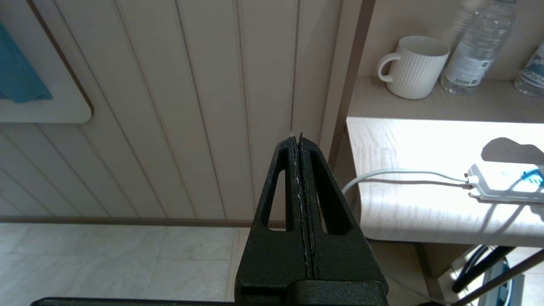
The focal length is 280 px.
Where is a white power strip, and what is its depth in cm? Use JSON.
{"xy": [508, 182], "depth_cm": 37.6}
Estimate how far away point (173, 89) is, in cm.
65.6
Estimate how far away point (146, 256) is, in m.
1.012
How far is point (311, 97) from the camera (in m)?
0.665
